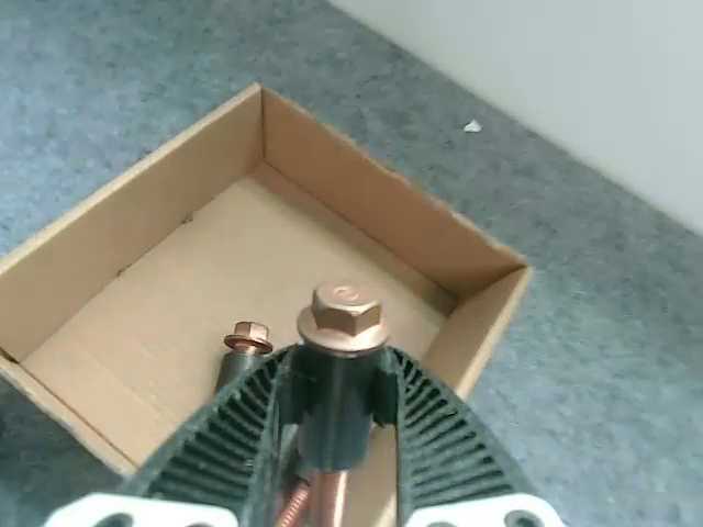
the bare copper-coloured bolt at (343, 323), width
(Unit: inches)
0.7in
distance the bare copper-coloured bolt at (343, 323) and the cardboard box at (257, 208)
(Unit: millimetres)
166mm
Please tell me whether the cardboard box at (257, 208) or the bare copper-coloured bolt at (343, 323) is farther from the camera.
the cardboard box
